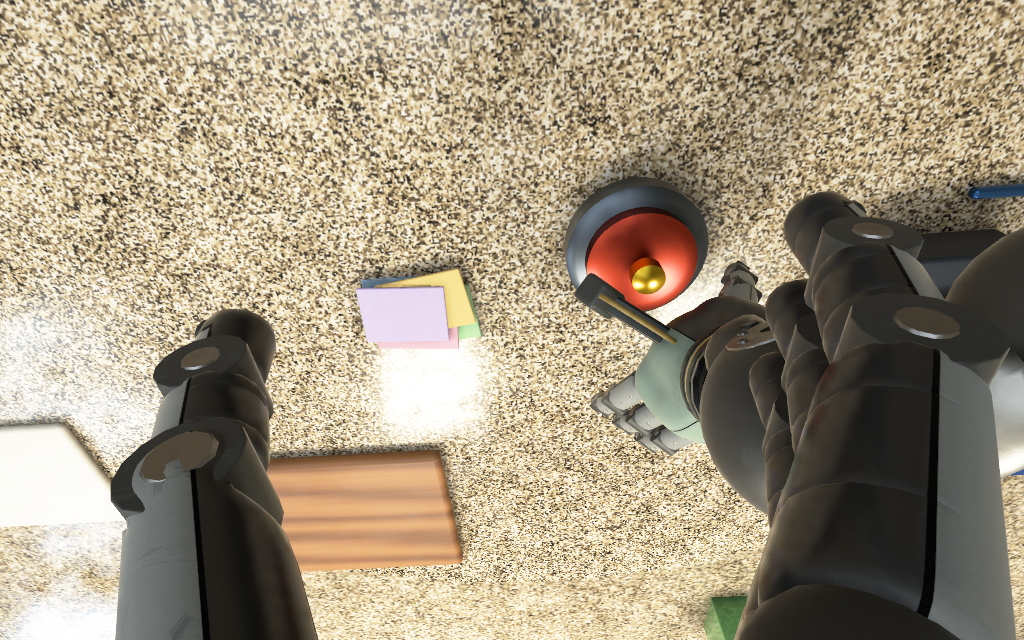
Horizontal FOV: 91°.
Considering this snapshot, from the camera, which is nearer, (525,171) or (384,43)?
(384,43)

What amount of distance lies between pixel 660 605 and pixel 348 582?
482 millimetres

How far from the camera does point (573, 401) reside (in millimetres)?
549

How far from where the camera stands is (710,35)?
1.171ft

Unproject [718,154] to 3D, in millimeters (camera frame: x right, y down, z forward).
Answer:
(166, -133, 403)

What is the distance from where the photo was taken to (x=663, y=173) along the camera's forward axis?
41.1 centimetres

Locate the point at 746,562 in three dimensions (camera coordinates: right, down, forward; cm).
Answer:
(33.8, 35.0, 72.4)

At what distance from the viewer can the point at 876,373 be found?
0.200 ft

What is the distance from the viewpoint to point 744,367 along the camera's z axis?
168mm

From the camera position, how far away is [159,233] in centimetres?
43.8

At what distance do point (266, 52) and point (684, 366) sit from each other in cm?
35.8

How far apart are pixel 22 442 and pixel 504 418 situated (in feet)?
1.775

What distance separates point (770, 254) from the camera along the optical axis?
45.2 cm

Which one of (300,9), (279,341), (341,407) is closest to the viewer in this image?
(300,9)

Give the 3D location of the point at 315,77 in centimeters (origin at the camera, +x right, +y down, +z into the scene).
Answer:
(-14.5, -17.9, 37.0)

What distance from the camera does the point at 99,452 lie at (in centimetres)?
58.9

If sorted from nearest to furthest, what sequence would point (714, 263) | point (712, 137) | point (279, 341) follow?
1. point (712, 137)
2. point (714, 263)
3. point (279, 341)

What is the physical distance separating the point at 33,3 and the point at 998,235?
76.0cm

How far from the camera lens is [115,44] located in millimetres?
358

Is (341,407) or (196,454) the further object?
(341,407)

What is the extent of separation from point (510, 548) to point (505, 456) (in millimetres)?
188

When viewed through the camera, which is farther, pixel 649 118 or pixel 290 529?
pixel 290 529

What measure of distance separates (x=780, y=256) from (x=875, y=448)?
0.458 m
